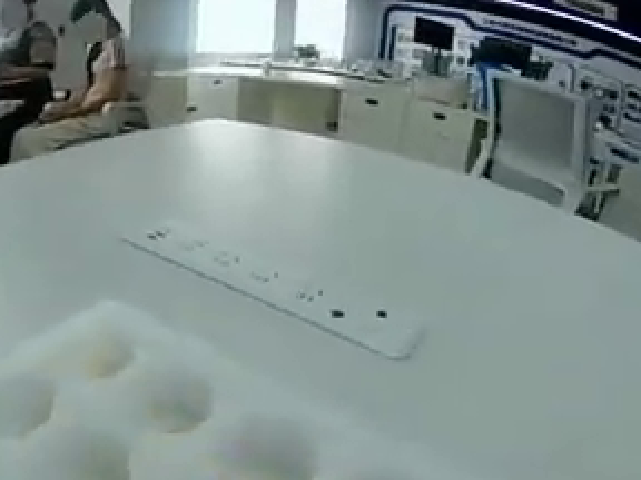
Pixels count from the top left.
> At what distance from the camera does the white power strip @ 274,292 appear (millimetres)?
350
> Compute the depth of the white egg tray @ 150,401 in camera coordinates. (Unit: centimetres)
18.5
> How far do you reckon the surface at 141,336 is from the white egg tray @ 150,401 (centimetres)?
4.9
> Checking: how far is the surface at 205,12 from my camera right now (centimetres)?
524.4
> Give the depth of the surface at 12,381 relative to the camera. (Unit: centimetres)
17.8
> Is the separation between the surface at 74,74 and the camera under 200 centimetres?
No
